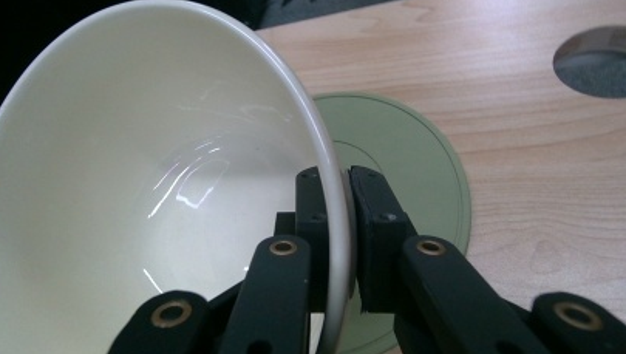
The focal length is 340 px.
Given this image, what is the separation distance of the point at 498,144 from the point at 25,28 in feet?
3.812

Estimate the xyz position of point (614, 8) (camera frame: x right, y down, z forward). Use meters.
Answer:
(0.164, -0.092, 0.183)

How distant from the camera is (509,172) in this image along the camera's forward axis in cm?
16.3

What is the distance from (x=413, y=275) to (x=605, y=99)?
167 mm

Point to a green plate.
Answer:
(415, 181)

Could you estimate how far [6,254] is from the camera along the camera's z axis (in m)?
0.138

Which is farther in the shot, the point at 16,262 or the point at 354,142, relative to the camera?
the point at 354,142

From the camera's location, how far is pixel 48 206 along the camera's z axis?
15.7 cm

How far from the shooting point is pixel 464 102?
18.9 cm

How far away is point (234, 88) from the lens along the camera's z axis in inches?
5.48

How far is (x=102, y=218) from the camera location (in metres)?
0.168

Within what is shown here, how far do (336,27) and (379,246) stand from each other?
0.737 feet

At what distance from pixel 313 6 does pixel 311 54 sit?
1.058 meters

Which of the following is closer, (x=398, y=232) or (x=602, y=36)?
(x=398, y=232)

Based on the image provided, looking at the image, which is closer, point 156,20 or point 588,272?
point 156,20

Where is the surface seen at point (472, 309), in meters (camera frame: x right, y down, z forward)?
(0.025, 0.021, 0.053)

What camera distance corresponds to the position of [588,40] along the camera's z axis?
7.09 inches

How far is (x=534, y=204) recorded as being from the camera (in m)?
0.153

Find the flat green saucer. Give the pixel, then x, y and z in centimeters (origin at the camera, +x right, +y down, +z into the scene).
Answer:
(401, 167), at (4.7, -0.5, 17.9)
